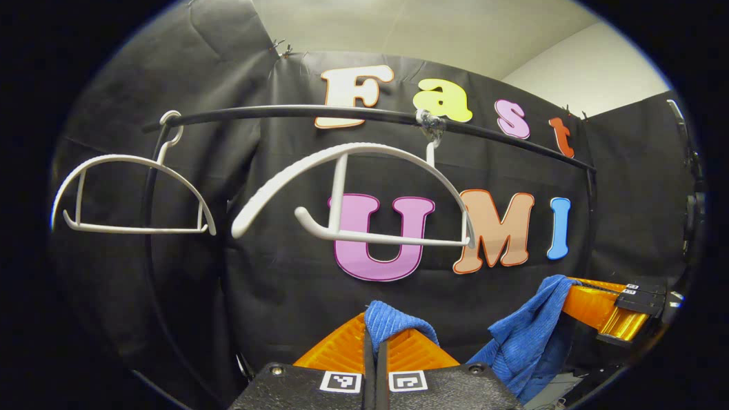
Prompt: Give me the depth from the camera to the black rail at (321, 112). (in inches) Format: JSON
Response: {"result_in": 9.3}

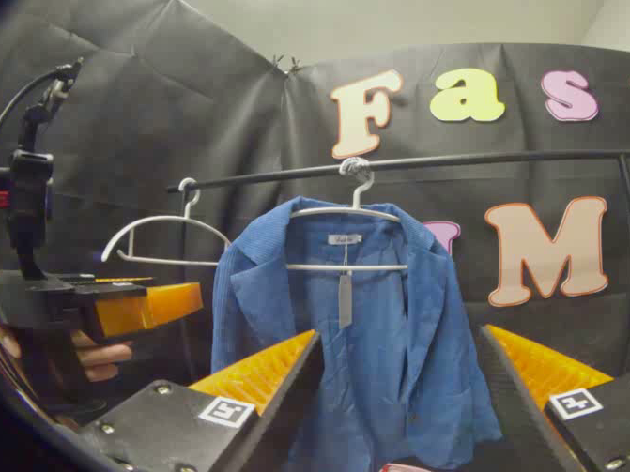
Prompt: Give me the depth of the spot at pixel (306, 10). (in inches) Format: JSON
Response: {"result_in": 55.0}

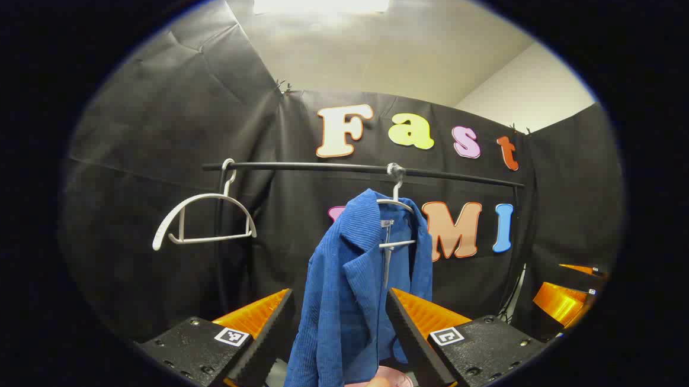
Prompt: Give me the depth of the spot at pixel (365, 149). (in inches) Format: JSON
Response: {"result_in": 33.1}

